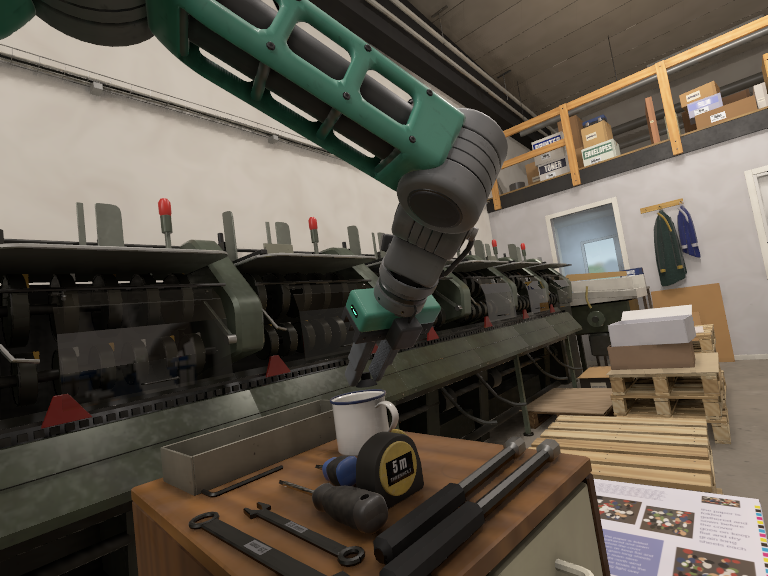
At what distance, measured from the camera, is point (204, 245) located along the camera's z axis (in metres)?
1.622

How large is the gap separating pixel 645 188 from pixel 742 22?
3828mm

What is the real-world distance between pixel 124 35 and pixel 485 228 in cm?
664.8

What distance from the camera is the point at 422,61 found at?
18.040 feet

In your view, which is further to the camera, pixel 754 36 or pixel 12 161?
pixel 754 36

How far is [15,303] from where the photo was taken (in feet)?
3.571

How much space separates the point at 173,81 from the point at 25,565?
305.5 centimetres

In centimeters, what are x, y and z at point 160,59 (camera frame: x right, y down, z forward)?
(-166.8, -170.5, 303.8)

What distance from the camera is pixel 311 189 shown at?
3.951 m

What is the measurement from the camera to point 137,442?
114.9 centimetres

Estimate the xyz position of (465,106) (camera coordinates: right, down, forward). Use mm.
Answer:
(1355, -3017, 6767)

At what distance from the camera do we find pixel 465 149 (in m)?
0.321

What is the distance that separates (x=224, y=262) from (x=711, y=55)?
718.6cm

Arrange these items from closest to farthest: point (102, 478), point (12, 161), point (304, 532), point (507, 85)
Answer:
point (304, 532) → point (102, 478) → point (12, 161) → point (507, 85)

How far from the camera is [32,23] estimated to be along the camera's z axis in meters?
2.479

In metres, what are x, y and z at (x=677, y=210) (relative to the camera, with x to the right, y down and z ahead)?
(3.681, -0.972, 5.105)

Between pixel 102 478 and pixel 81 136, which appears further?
pixel 81 136

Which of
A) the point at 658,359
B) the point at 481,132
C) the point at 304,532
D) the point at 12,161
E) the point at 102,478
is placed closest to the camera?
the point at 481,132

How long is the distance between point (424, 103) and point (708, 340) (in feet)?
12.689

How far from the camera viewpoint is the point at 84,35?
0.903ft

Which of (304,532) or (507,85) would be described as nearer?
(304,532)

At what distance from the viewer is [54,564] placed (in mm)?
1198

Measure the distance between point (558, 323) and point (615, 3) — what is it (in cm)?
511.8
